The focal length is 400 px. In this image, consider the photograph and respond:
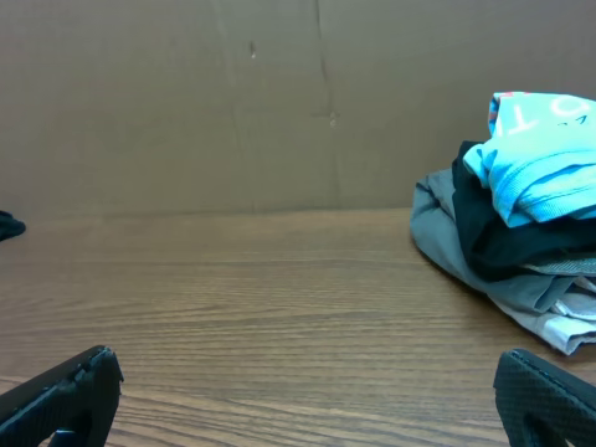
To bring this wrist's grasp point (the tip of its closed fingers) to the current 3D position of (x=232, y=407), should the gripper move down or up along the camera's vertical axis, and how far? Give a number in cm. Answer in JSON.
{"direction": "down", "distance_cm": 11.3}

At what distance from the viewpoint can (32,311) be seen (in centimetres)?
49.4

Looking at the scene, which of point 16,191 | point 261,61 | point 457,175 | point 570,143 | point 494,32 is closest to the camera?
point 570,143

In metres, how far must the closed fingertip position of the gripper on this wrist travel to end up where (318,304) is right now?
0.339

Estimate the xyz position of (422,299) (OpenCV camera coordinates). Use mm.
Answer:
(129, 79, 412)

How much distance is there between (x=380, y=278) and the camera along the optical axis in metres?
0.458

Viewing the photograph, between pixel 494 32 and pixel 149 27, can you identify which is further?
pixel 149 27

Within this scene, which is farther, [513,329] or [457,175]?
[457,175]

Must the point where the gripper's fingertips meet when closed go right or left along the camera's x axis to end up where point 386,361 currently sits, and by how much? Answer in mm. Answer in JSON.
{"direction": "right", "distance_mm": 74}

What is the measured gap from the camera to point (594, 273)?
315 millimetres

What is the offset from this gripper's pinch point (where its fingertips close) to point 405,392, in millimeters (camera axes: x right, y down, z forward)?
(82, 97, 216)

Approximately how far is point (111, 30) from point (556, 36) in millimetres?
621

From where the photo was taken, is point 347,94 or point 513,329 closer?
point 513,329

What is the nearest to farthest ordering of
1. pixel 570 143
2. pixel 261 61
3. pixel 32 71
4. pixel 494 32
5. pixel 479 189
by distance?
pixel 570 143 → pixel 479 189 → pixel 494 32 → pixel 261 61 → pixel 32 71

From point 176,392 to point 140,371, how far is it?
0.052 metres

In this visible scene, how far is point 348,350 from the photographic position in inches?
14.23

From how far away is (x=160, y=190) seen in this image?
2.357ft

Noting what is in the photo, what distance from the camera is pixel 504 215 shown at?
331mm

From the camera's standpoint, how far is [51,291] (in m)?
0.533

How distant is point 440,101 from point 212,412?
48.2cm

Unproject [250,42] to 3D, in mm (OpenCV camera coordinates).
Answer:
(-68, -258, 575)

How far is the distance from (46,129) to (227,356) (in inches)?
22.88

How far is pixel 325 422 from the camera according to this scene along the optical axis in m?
0.297

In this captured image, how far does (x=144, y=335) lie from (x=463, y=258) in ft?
1.092

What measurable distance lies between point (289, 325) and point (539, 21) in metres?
0.482

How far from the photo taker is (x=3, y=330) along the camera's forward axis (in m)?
0.463

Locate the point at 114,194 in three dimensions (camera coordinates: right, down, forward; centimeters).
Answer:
(-33.5, -5.3, 74.2)
